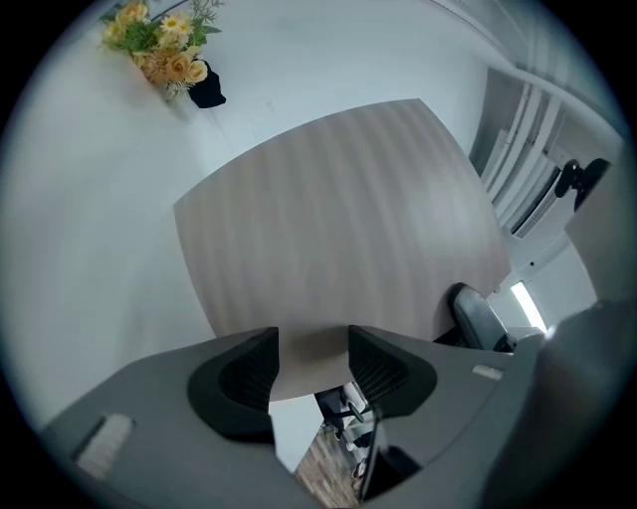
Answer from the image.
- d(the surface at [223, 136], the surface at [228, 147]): 1.9 inches
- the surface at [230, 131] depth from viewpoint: 16.3 inches
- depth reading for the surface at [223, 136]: 16.1 inches
